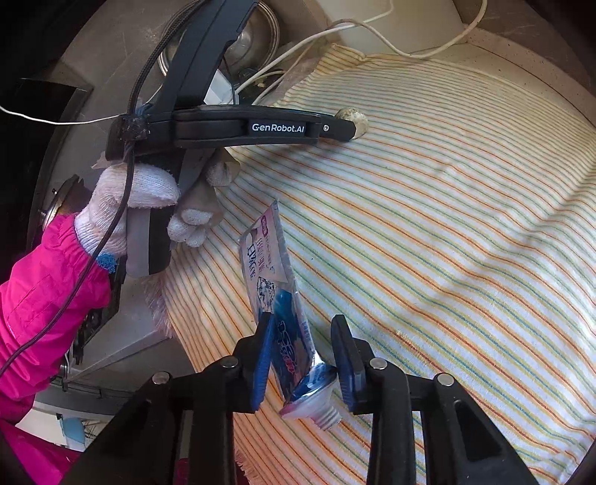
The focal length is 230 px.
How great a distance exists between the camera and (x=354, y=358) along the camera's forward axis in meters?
0.08

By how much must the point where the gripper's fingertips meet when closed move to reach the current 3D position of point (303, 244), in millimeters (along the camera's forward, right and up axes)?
(41, 1, 47)

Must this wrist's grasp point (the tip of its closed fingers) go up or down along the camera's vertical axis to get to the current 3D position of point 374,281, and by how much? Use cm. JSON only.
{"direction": "up", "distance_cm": 2.3}

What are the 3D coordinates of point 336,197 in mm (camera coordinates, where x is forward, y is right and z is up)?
(173, 28, 48)

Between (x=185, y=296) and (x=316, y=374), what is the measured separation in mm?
174

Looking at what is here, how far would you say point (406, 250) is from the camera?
132mm

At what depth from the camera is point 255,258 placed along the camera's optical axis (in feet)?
0.54

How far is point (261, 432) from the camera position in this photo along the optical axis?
0.385 feet

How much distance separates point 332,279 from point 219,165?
0.11m

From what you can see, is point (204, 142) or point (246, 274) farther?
point (246, 274)

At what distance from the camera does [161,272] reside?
25.5cm

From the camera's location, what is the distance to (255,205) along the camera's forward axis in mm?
213

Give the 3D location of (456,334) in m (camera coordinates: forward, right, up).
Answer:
(0.092, 0.080, -0.038)

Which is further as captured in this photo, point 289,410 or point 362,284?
point 362,284

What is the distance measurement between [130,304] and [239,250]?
10.99 inches

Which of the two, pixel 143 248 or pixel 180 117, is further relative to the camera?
pixel 143 248

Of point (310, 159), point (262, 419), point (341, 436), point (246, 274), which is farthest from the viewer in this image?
point (310, 159)

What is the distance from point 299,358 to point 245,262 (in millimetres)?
100

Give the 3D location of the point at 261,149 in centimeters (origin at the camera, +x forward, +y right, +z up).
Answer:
(25.2, -4.7, 13.2)

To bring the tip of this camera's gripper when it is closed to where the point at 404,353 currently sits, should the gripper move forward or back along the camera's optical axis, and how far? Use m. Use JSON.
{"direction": "back", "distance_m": 0.027}

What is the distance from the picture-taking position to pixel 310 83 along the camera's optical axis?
280 millimetres

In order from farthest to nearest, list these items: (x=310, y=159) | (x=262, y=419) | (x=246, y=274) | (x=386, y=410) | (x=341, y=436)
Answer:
1. (x=310, y=159)
2. (x=246, y=274)
3. (x=262, y=419)
4. (x=341, y=436)
5. (x=386, y=410)

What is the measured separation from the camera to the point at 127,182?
0.09 meters

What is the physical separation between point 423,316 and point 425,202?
7.8 centimetres

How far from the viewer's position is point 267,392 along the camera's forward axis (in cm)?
12.7

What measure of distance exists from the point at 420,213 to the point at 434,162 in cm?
5.2

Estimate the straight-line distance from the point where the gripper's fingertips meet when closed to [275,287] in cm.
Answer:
2.5
